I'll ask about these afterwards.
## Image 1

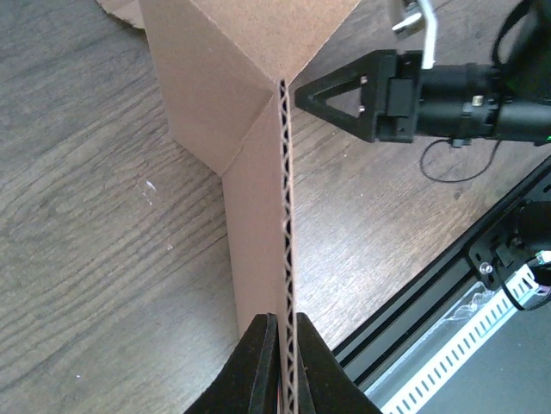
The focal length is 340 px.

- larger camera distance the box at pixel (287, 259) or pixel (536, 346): Pixel (536, 346)
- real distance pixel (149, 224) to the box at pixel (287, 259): 0.282 m
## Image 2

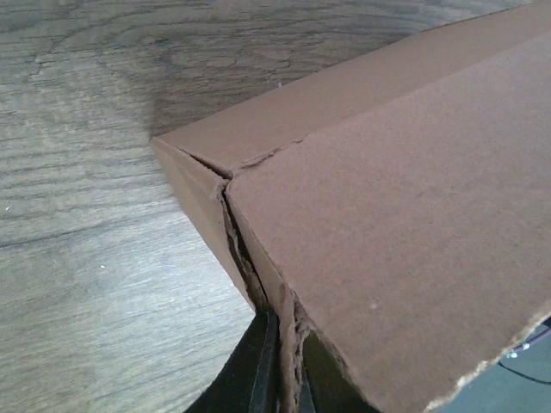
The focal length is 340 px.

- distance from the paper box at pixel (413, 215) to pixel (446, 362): 0.038 m
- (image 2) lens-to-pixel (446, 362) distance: 0.066 m
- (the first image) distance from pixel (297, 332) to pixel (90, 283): 0.302 m
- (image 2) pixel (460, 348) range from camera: 0.068 m
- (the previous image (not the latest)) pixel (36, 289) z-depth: 0.303 m
